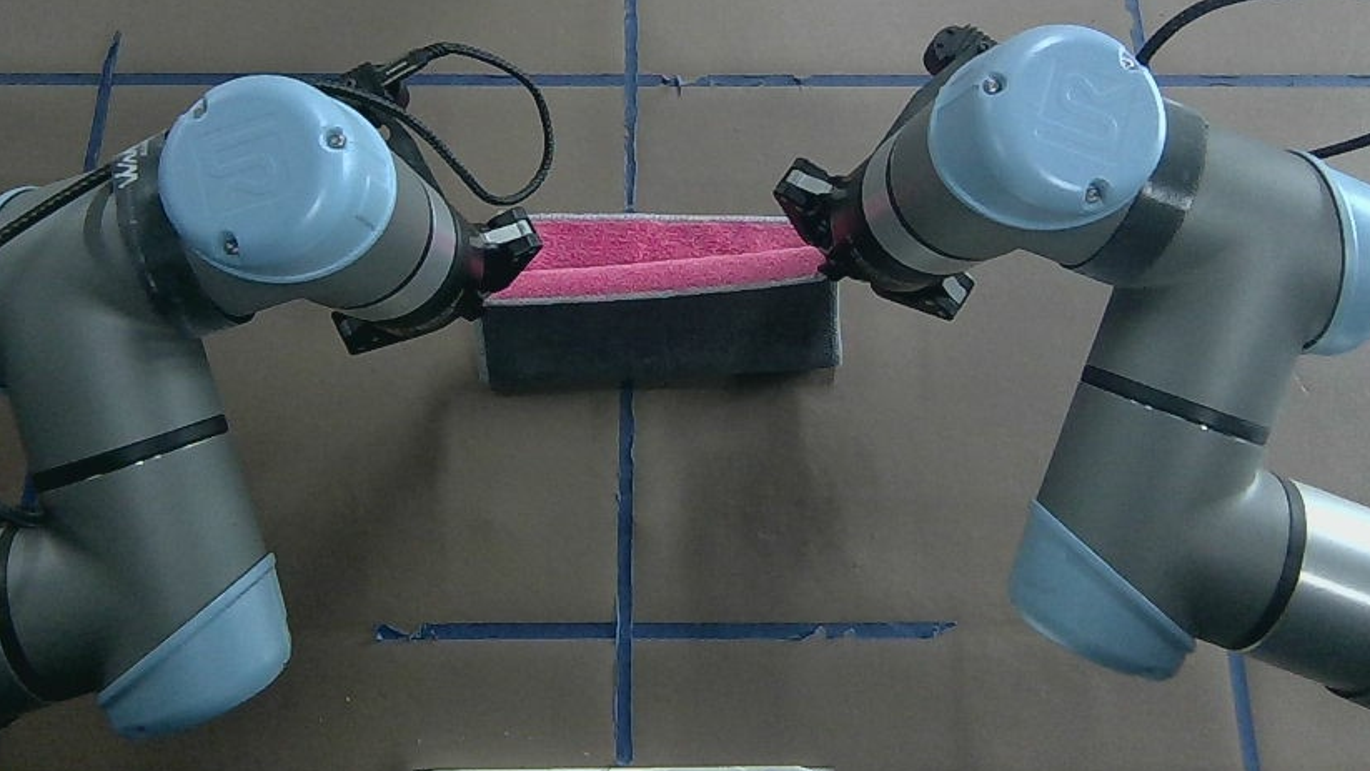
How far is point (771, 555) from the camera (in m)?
0.77
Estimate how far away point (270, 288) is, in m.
0.46
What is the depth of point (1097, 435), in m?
0.47
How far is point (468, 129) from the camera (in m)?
0.88
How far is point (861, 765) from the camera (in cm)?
73.1
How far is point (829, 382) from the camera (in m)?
0.82
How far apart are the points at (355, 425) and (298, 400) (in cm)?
4.5
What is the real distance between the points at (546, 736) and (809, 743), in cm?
16.6
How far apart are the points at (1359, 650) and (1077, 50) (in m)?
0.26
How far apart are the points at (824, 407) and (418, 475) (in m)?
0.28
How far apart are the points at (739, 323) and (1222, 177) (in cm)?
39.4
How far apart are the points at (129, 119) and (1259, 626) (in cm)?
80.0
